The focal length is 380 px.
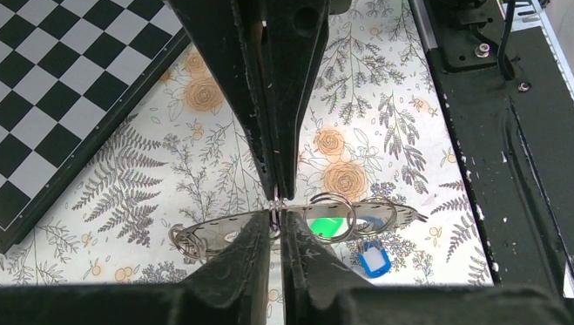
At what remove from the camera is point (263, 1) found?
0.339 feet

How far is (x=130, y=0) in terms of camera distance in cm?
42.2

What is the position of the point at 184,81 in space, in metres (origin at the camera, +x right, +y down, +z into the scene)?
(-0.111, -0.087, 0.404)

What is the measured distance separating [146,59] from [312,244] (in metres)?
0.353

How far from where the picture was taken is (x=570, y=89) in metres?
0.368

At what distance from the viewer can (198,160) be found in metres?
0.371

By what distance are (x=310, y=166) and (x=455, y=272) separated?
0.158 metres

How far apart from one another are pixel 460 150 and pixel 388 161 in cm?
6.9

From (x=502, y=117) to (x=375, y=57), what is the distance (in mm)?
138

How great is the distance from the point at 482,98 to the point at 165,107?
322mm

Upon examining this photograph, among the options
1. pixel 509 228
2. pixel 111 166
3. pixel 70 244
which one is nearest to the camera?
pixel 509 228

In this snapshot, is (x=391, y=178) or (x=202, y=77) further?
(x=202, y=77)

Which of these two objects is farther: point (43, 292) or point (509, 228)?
point (509, 228)

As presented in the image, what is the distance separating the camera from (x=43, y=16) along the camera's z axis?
42.1 centimetres

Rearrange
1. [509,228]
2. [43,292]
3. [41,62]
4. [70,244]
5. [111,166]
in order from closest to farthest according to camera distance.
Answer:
[43,292], [509,228], [70,244], [111,166], [41,62]

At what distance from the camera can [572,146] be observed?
347 mm

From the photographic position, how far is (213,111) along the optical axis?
15.29 inches

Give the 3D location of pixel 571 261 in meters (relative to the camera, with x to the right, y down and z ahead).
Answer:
(0.241, 0.084, 0.313)

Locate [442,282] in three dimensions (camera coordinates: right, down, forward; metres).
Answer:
(0.138, 0.107, 0.331)

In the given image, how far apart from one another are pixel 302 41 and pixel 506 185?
12.13 inches

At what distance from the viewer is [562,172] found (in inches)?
13.38

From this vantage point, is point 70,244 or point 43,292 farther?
point 70,244

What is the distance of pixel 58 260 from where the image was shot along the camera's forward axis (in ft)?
1.134
